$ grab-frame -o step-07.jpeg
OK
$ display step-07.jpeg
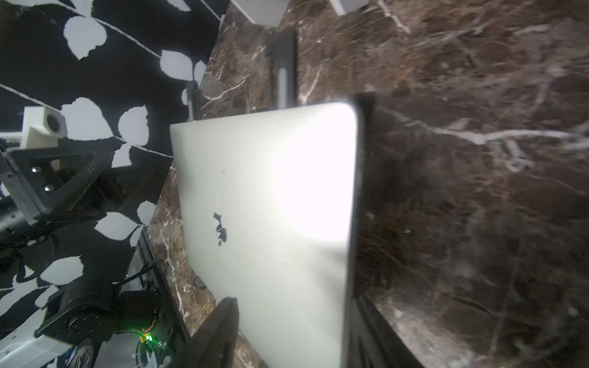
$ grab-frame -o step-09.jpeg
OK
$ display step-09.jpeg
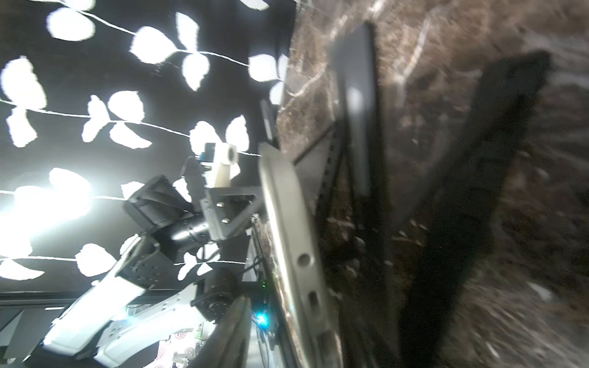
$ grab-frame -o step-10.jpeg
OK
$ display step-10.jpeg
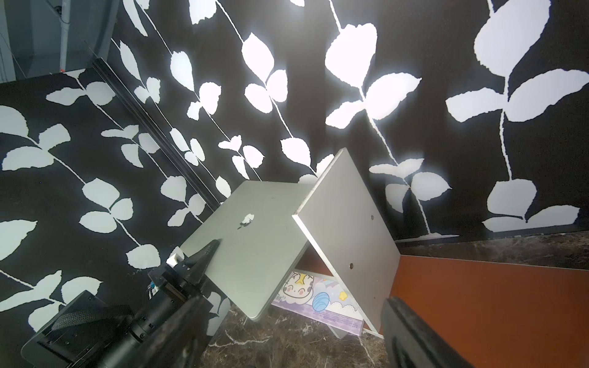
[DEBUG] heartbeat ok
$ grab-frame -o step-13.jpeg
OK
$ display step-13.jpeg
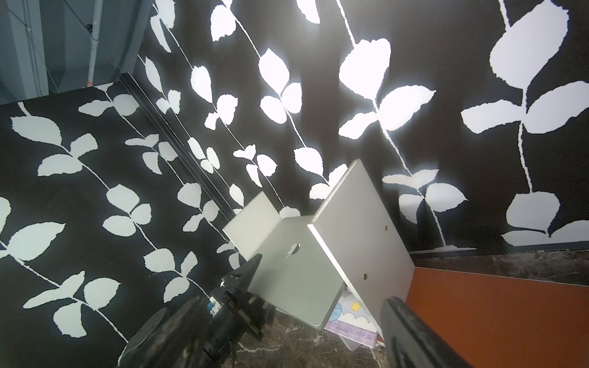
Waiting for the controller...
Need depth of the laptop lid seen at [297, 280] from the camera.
The laptop lid seen at [297, 280] sits about 34.9 centimeters away.
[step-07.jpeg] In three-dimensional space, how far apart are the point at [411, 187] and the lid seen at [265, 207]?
Estimated: 11.7 centimeters.
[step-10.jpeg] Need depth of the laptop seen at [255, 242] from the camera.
Around 31.9 centimeters.
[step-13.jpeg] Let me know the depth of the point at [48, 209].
56.2 centimeters or so.
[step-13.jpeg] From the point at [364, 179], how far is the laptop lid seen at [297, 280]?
Roughly 19.3 centimeters.
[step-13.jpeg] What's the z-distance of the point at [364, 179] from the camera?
It's 33.4 centimeters away.
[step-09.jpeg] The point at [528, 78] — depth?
I'd estimate 11.3 centimeters.
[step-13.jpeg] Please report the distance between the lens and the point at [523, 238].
44.5 centimeters or so.
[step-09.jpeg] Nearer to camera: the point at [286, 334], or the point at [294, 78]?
Pretty sure it's the point at [286, 334].
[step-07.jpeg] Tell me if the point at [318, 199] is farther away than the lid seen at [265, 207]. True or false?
false
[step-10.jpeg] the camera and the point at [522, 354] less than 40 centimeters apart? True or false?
true
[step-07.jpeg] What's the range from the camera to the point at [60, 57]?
It's 46.1 centimeters away.
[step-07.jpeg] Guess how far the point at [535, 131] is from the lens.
Depth: 12.6 centimeters.
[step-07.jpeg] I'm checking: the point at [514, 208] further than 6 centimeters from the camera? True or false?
true
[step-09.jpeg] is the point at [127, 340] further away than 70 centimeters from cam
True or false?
false
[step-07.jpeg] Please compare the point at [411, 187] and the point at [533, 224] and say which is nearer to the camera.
The point at [533, 224], by the look of it.
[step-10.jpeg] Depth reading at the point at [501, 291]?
Maybe 27.9 centimeters.
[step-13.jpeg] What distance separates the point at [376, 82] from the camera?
Somewhere near 41.1 centimeters.
